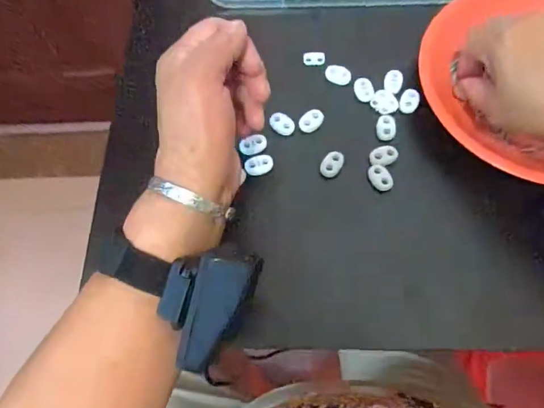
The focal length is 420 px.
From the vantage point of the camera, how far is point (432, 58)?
1.130 feet

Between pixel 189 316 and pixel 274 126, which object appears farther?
pixel 274 126

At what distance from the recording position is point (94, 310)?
235mm

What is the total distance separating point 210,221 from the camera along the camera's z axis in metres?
0.248

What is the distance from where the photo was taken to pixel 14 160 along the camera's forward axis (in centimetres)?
152.6

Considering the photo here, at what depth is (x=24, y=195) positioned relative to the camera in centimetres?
155.5

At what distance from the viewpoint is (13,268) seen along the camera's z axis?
1531 mm

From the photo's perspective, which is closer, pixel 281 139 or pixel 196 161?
pixel 196 161

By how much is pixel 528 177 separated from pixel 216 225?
0.739 ft

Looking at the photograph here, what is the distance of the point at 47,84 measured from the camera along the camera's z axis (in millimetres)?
1571

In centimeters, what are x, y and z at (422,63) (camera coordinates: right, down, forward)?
(12.2, -11.5, 34.1)

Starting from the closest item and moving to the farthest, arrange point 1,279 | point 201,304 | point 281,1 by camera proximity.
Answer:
1. point 201,304
2. point 281,1
3. point 1,279

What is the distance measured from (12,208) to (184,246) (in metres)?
1.578

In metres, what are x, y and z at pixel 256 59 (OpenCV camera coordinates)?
(-0.010, -0.093, 0.269)

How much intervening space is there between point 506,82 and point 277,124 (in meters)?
0.165

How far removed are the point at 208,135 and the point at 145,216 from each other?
0.197 feet

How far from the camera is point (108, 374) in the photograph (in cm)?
24.0

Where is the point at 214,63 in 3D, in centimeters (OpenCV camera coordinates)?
(-3.2, -7.9, 23.4)

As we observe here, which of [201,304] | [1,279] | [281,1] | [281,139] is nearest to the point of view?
[201,304]

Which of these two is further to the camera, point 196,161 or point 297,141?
point 297,141

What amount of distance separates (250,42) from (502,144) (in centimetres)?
21.4

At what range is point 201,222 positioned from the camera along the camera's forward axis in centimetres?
24.3

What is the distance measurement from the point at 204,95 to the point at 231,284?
0.103 metres
